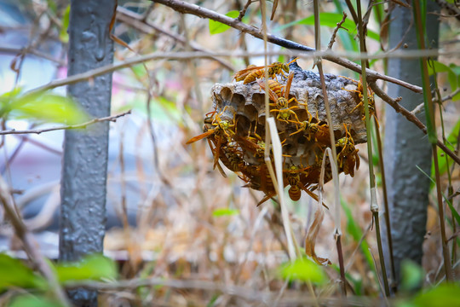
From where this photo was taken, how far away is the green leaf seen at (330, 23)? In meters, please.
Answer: about 0.397 m
